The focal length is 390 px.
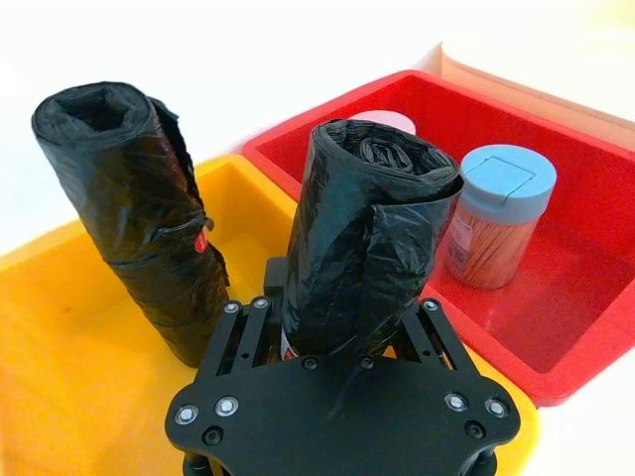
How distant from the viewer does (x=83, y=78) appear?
0.20 m

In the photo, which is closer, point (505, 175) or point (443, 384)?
point (443, 384)

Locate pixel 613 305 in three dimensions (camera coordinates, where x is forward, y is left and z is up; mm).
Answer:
(172, -132, -30)

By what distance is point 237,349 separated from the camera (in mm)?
137

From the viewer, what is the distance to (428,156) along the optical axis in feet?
0.42

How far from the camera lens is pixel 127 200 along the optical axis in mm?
141

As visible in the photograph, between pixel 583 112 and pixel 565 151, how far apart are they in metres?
0.03

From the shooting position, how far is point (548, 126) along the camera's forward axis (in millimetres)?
263

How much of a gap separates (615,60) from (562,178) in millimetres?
360

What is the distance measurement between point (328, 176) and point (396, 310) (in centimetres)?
4.9

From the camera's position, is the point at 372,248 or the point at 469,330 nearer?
the point at 372,248

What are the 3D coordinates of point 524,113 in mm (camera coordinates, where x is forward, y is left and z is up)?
(276, -148, 90)

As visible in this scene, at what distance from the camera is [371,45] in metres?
0.33

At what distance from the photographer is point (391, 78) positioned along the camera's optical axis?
33.7 cm

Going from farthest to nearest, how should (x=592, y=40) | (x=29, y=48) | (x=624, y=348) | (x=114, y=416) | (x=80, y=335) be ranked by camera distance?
(x=592, y=40), (x=80, y=335), (x=114, y=416), (x=29, y=48), (x=624, y=348)

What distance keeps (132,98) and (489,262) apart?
0.21 meters

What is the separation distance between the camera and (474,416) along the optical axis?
4.11 inches

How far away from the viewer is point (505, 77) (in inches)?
11.81

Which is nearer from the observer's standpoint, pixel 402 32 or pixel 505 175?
pixel 505 175

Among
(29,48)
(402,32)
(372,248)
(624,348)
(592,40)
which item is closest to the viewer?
(372,248)

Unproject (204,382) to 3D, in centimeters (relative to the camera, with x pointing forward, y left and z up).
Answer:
(11.3, 3.3, -4.2)

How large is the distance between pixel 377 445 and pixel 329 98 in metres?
0.28

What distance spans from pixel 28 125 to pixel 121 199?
10.2 cm
